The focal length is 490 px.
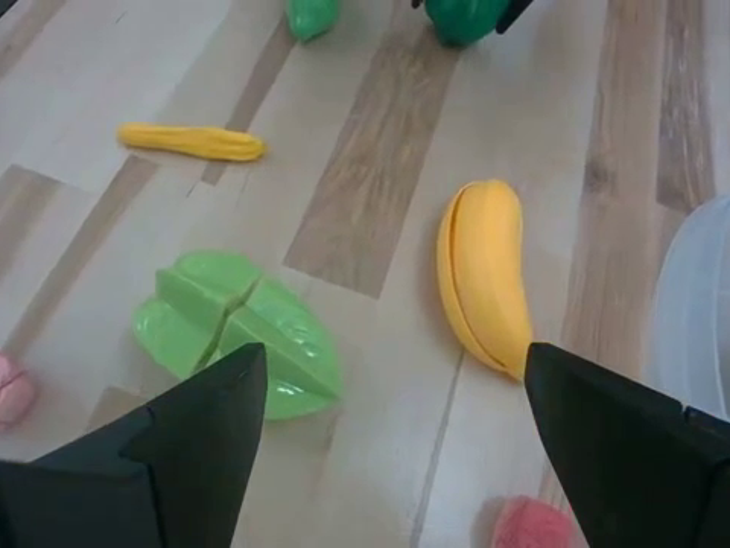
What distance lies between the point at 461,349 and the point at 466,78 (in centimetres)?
16.5

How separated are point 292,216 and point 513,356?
0.117m

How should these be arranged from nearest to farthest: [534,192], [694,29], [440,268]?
[440,268] < [534,192] < [694,29]

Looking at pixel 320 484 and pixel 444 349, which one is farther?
pixel 444 349

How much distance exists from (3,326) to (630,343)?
0.275m

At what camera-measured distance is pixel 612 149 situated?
29.1 cm

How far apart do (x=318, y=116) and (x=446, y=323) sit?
5.00 inches

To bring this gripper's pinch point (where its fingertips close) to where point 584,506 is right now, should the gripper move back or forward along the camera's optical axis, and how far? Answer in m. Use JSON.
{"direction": "back", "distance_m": 0.024}

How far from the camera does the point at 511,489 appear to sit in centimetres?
20.2

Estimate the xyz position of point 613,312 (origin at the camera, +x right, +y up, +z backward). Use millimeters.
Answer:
(122, -19, -246)

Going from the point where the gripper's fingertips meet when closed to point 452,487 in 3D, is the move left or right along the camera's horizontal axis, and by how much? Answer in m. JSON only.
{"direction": "right", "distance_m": 0.027}

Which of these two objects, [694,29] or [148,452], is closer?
[148,452]

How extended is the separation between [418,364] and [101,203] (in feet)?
0.521

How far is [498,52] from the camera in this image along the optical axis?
308 mm

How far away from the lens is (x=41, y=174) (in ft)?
0.719

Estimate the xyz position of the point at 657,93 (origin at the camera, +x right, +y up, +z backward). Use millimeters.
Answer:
(187, 115, -319)

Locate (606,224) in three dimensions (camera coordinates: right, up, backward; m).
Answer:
(0.129, 0.026, -0.267)

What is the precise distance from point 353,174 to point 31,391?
16.7cm

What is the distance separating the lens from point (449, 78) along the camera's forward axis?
291 mm

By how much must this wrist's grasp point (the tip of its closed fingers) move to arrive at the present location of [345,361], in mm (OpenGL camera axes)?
(-16, -18, -101)

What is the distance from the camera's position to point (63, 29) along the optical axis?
10.01 inches

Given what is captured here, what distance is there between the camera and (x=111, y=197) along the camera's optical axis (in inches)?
8.70

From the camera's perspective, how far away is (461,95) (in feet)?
0.942

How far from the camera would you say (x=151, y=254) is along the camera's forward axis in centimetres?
21.4

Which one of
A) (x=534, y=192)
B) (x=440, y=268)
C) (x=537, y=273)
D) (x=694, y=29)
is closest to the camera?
(x=440, y=268)

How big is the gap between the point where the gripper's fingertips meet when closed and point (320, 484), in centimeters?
10.4
